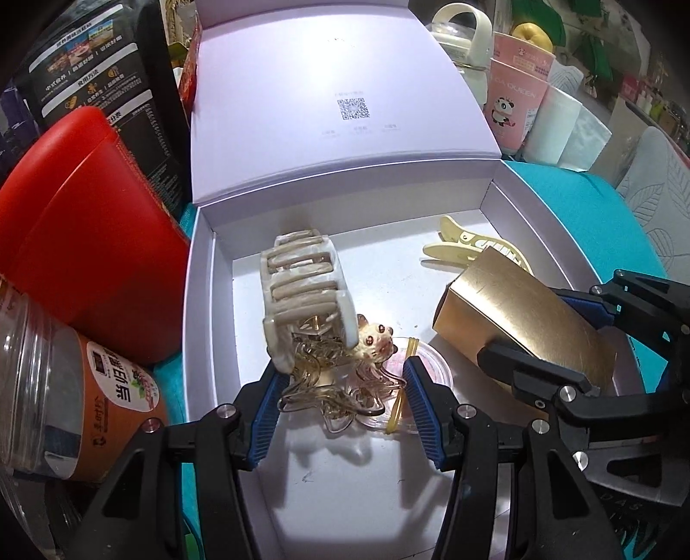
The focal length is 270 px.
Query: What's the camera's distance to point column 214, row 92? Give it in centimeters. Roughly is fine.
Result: I'd estimate 13 cm.
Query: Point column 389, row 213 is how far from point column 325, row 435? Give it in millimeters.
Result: Estimated: 153 mm.
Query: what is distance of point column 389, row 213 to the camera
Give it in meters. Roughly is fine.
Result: Depth: 0.19 m.
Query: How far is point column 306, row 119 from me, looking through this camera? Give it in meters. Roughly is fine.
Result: Estimated at 0.14 m.
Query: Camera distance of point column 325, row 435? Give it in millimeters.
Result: It's roughly 123 mm from the lens.
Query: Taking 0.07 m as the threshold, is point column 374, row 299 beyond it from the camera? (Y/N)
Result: Y
